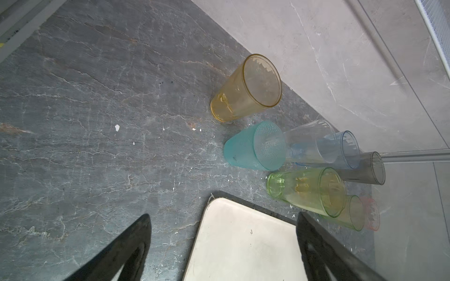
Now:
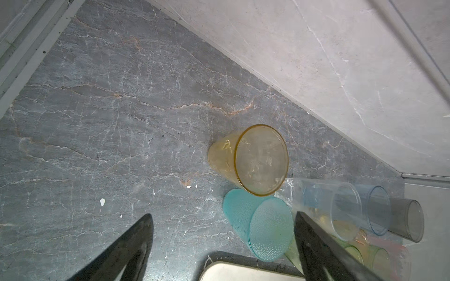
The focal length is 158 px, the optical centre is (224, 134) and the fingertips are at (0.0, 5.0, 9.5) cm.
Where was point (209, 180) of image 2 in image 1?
[211, 127]
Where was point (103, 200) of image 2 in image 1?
[117, 126]
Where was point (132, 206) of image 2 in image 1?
[144, 136]
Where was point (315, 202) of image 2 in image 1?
[302, 143]
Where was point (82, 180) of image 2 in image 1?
[99, 105]
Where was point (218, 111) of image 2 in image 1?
[218, 71]
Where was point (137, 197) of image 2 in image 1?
[149, 129]
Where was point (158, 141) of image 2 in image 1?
[167, 85]
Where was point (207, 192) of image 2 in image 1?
[210, 136]
